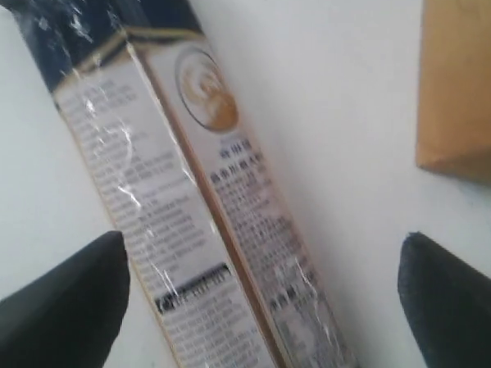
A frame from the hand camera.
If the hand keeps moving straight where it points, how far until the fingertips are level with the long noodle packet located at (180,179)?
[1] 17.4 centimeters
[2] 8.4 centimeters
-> 2
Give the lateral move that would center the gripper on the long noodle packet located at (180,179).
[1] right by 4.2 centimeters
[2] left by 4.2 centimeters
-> 2
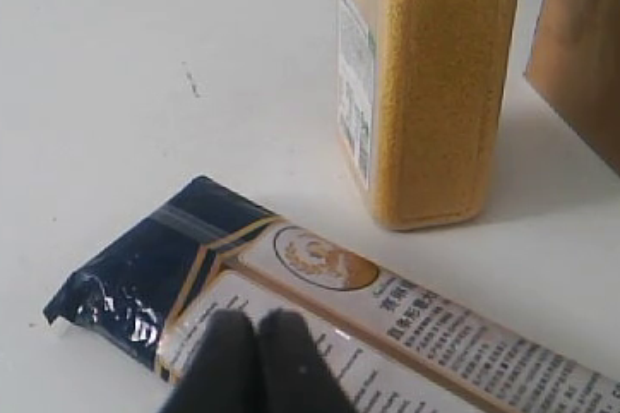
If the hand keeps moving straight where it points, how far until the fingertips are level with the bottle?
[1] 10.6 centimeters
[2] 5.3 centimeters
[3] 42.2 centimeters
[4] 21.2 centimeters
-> 4
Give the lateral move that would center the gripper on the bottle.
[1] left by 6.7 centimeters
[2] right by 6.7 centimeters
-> 2
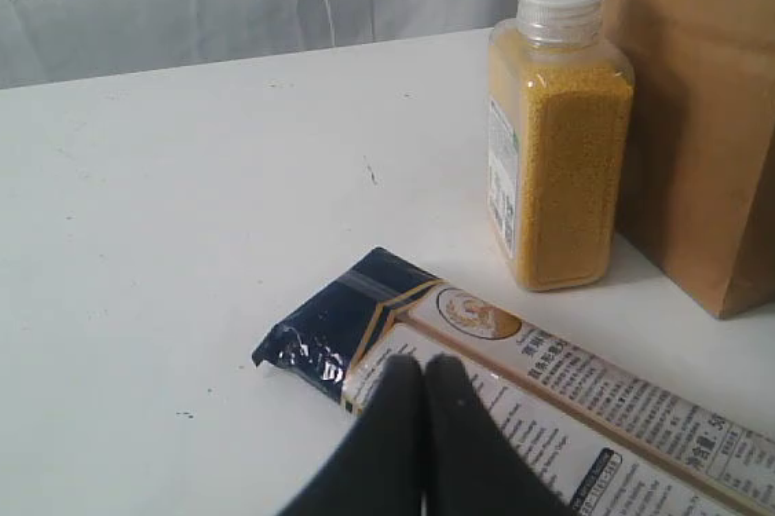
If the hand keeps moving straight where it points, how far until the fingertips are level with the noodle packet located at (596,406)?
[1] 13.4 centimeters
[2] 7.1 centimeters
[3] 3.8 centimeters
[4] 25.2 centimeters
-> 1
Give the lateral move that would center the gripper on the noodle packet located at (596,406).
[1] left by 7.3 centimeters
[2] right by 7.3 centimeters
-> 2
